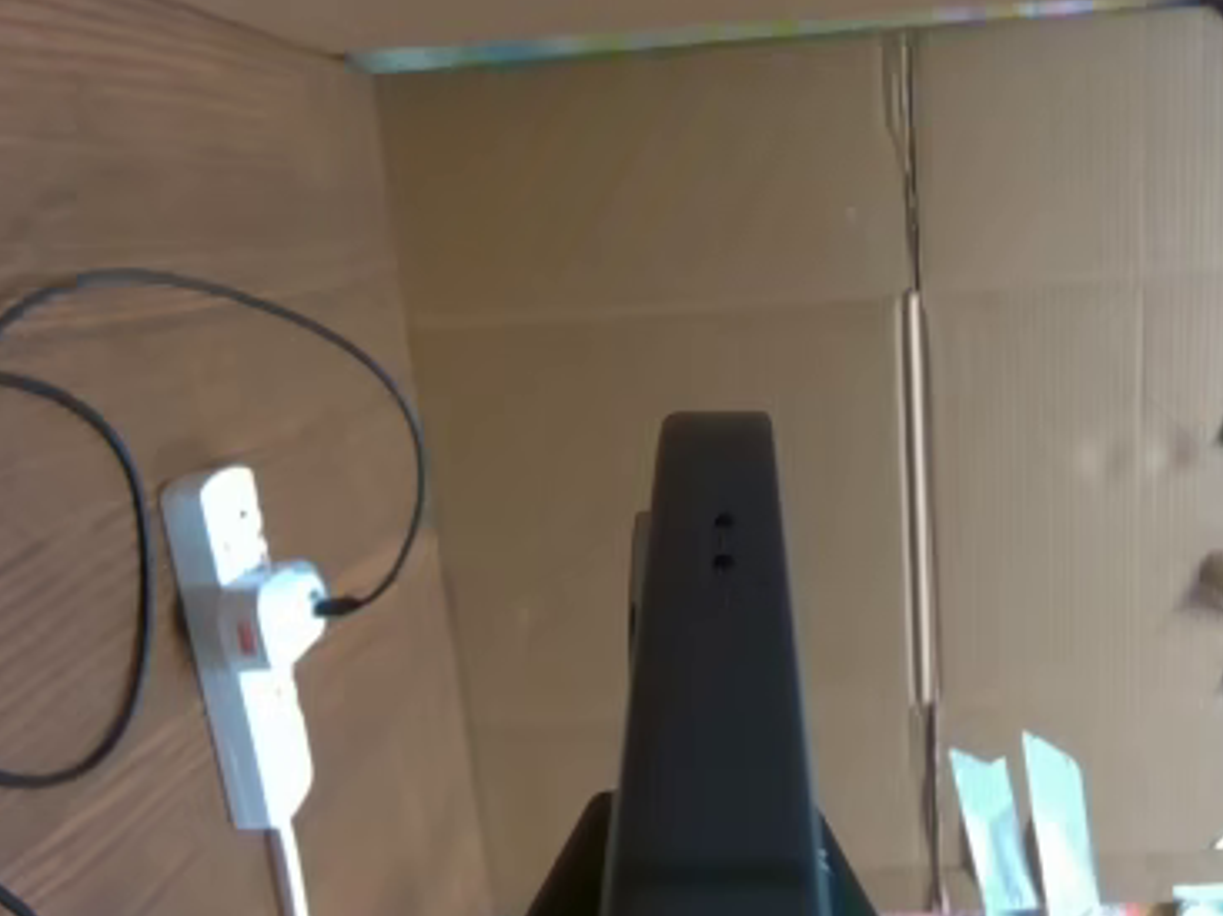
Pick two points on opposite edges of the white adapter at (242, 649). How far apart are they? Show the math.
True span: about 6.6 cm
Edges: (198, 660), (322, 632)
Span in the image = sqrt((322 - 198)^2 + (660 - 632)^2) = 127 px
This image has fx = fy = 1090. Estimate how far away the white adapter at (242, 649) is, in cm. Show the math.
Distance from the camera = focal length * true span / span in the image = 1090 * 6.6 / 127 = 56.6 cm
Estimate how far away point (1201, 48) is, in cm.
85.6
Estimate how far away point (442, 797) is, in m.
0.96
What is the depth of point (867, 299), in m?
0.92
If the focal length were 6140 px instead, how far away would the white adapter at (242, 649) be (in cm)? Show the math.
Distance from the camera = focal length * true span / span in the image = 6140 * 6.6 / 127 = 319.1 cm
